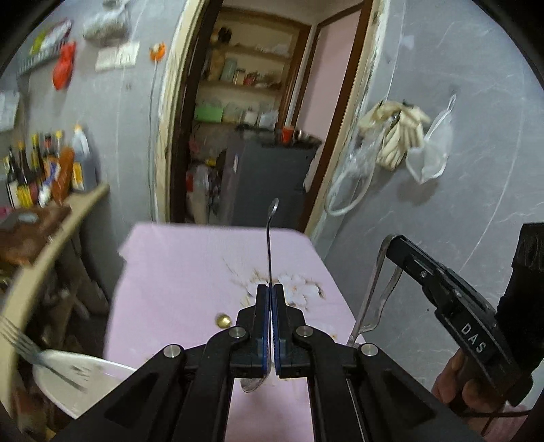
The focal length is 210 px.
> Depth-wise, which is further back, the point at (279, 348) or the point at (436, 285)?
The point at (436, 285)
> Which of the point at (94, 288) and the point at (218, 367) is at the front, depth-wise?
The point at (218, 367)
> depth of the point at (273, 162)
No need to be exact.
1140 mm
> Depth estimate for the point at (288, 181), please. No need to be exact.
1242 mm
> What's the distance to the point at (151, 122) from the camera position? No need to be exact.
560 mm
> Please compute the straight-line distance between the point at (218, 367) and the point at (436, 285). No need to be exact.
130 mm
